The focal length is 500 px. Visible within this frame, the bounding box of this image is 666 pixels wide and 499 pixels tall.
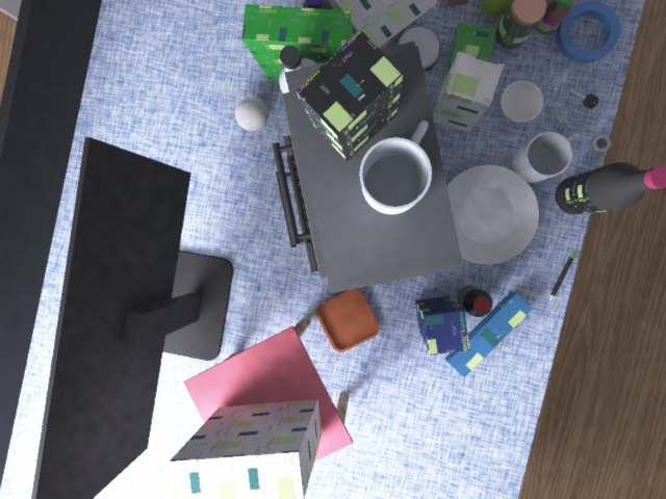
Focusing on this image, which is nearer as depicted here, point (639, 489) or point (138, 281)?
point (138, 281)

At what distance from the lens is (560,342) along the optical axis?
1782 millimetres

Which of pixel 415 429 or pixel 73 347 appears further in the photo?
pixel 415 429

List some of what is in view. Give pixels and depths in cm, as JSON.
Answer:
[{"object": "mug", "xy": [395, 173], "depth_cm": 64.2}, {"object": "ball", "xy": [252, 113], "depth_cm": 96.8}, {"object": "bottle", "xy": [475, 300], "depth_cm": 89.5}]

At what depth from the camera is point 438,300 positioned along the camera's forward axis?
3.142 feet

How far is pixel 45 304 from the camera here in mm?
1083

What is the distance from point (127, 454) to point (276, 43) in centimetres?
75.0

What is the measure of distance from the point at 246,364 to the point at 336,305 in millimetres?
261

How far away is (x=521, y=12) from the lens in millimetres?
862

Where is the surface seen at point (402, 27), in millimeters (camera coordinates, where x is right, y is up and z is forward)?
(137, 438, 980)

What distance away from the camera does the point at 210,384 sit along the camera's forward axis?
2.733ft

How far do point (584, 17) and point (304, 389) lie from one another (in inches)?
34.89

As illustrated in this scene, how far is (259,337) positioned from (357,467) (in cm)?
33.8

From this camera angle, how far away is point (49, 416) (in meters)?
0.620

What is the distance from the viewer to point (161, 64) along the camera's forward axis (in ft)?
3.437

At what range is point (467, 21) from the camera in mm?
991

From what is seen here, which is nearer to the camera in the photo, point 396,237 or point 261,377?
point 396,237

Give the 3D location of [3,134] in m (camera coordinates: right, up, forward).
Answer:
(-0.585, 0.204, 0.882)
